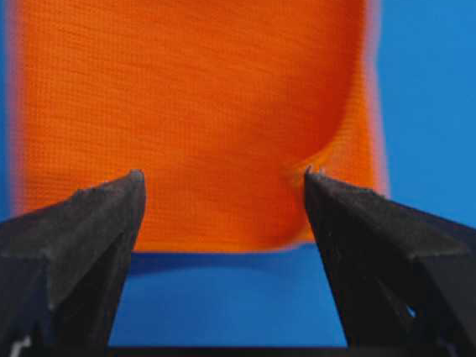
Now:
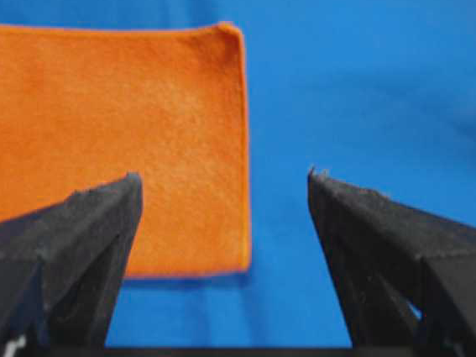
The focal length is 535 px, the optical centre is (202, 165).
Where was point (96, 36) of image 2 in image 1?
out of view
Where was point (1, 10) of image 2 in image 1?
out of view
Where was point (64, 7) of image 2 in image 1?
out of view
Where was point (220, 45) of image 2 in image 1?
out of view
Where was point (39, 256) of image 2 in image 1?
on the gripper
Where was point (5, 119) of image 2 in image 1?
out of view
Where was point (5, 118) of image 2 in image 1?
out of view
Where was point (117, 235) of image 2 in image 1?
on the gripper
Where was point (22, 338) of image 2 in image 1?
on the gripper
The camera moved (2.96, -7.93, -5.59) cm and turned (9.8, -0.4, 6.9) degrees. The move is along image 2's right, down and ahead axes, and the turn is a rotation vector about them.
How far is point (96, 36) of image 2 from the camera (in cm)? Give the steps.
Match in image 1: out of view, so can't triangulate
Estimated depth ≈ 32.4 cm
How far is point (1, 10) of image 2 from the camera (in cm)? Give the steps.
Match in image 1: out of view, so can't triangulate
Estimated depth ≈ 33.2 cm
